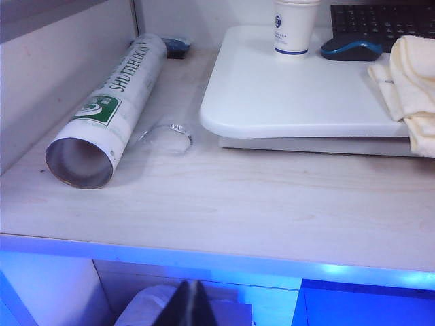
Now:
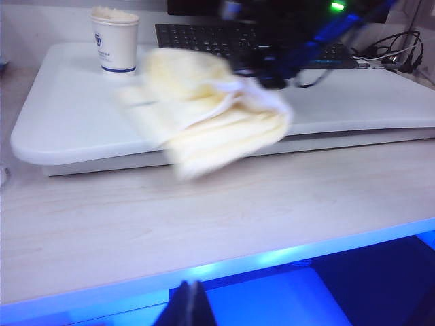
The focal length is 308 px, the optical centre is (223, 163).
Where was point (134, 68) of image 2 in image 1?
[306, 50]
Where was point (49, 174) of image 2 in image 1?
[223, 145]
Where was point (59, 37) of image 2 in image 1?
[236, 20]
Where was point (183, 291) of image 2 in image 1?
on the gripper
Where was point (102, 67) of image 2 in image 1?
[275, 49]
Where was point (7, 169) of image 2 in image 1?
[190, 136]
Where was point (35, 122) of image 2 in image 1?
[219, 97]
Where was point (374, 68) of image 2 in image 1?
out of view
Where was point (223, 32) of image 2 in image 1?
[410, 13]
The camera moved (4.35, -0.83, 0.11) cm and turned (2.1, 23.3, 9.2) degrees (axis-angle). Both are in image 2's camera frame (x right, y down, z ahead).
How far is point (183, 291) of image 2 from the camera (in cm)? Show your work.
Same point in image 1: it moves with the camera, so can't triangulate
Estimated depth ≈ 9.0 cm
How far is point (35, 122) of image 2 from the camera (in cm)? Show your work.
Same point in image 1: (219, 97)
Lens distortion: small
With the camera's turn undone = (219, 97) rotated by (-2.1, -23.3, -9.2) degrees = (75, 115)
Shift in x = 75 - 35 = 40 px
Pixels from centre = 75 - 223 = -148 px
Depth = (focal length · move right - pixels from centre · move ahead) / shift = (308 · 4.35 - (-148) · 0.11) / 40 = (1339.8 - (-16.28)) / 40 = 1356.08 / 40 = 33.9 cm
